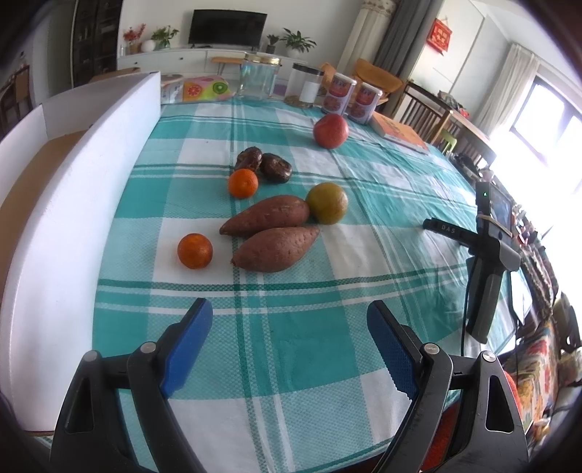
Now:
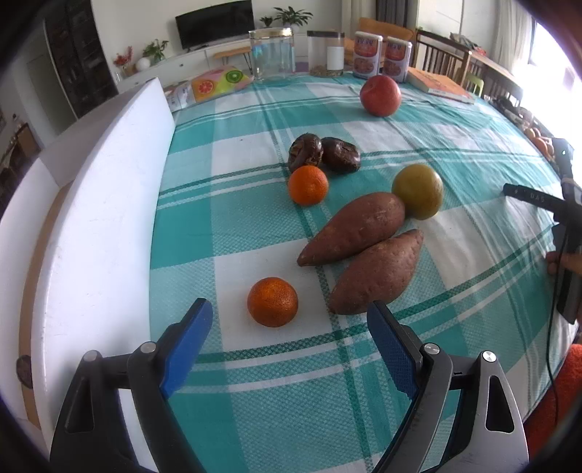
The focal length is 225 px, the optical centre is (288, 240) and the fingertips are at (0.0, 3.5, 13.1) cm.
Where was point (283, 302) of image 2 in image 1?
[200, 247]
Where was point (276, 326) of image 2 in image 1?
[193, 268]
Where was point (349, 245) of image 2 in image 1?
[256, 224]
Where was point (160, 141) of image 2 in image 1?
[146, 125]
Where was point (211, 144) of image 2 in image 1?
[183, 139]
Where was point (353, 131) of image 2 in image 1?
[296, 154]
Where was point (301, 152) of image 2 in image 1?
[245, 159]
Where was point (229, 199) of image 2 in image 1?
[185, 182]
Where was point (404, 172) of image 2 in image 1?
[317, 186]
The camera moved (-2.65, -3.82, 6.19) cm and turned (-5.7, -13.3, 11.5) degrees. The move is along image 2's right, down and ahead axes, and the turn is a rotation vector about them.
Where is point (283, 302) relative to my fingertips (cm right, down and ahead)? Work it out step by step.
Match in image 1: (200, 247)
Lens distortion: small
With the camera's turn undone = (200, 247) rotated by (5.7, 13.3, -11.5) degrees = (257, 236)
Shift in y = 236 − 302 = -66 px
Pixels from centre = 236 − 240 = -4 px
Depth = (focal length × move down − pixels from centre × move ahead) ÷ shift = (225 × (-3.82) − (-4) × 6.19) ÷ (-66) = (-859.5 − (-24.76)) ÷ (-66) = -834.74 ÷ (-66) = 12.6 cm
Right of the camera = (x − centre x) × depth ÷ focal length = (283 − 288) × 12.6 ÷ 225 = -0.3 cm
Down from the camera = (y − centre y) × depth ÷ focal length = (302 − 240) × 12.6 ÷ 225 = 3.5 cm
From the fingertips = (right, down, depth) − fingertips = (-0.3, 3.5, 12.6) − (0.0, 3.5, 13.1) = (-0.3, 0.0, -0.5) cm
Would the fingertips close on that exact spot? yes
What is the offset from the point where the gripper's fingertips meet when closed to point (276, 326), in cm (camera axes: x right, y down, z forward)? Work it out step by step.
Match in image 1: (193, 268)
Lens distortion: small
With the camera's turn undone = (193, 268) rotated by (5.7, 13.3, -11.5) degrees = (255, 256)
Shift in y = 256 − 326 = -70 px
Pixels from centre = 256 − 240 = 16 px
Depth = (focal length × move down − pixels from centre × move ahead) ÷ shift = (225 × (-3.82) − 16 × 6.19) ÷ (-70) = (-859.5 − 99.04) ÷ (-70) = -958.54 ÷ (-70) = 13.7 cm
Right of the camera ≈ -0.7 cm
Down from the camera ≈ 5.5 cm
From the fingertips = (right, down, depth) − fingertips = (-0.7, 5.5, 13.7) − (0.0, 3.5, 13.1) = (-0.7, 2.0, 0.6) cm
Would the fingertips close on that exact spot? no
